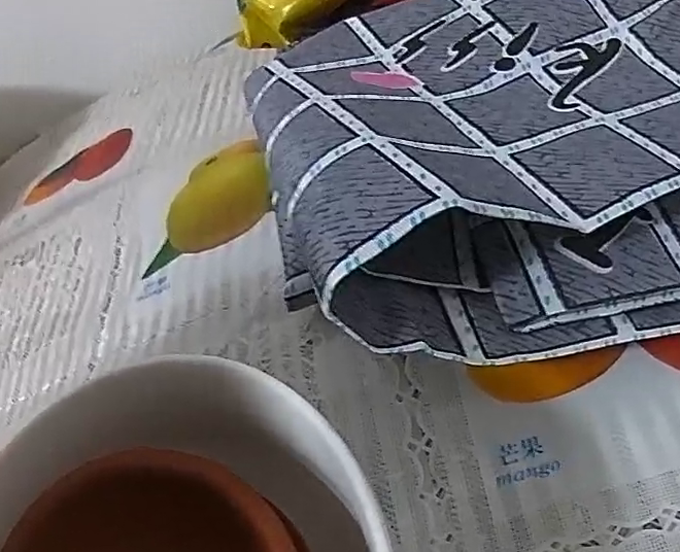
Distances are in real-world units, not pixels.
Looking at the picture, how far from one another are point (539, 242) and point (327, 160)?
0.060 m

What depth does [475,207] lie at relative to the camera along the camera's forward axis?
13.2 centimetres

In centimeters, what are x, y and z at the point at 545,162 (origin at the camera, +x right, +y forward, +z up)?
(5.6, 17.3, 3.4)

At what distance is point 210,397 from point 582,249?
3.92 inches

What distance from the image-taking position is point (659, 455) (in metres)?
0.134

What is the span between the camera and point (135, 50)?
0.471 metres

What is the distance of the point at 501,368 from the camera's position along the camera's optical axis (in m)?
0.166

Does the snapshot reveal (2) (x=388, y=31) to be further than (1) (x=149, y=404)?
Yes

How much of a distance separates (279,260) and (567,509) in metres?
0.142

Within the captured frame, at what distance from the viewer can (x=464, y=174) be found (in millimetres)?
151

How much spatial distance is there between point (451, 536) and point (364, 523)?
60mm

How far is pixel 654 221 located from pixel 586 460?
0.230 feet

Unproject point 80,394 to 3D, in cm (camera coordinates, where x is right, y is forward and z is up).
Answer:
(-6.1, 13.8, -2.3)

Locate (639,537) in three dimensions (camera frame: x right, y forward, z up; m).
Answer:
(0.067, 0.123, -0.058)

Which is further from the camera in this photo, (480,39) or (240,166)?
(240,166)

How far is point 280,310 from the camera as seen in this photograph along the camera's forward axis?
21.6 cm

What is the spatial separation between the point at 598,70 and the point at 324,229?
0.129 metres

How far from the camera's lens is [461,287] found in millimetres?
164

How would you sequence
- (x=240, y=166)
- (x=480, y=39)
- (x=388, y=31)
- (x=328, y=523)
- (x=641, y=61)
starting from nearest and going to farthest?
(x=328, y=523) < (x=641, y=61) < (x=480, y=39) < (x=388, y=31) < (x=240, y=166)

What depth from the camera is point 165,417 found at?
0.449 feet

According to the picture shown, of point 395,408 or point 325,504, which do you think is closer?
point 325,504

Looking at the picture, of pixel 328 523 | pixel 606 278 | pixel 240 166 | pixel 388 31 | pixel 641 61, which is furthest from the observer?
pixel 240 166

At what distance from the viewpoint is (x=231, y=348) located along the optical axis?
0.207 metres
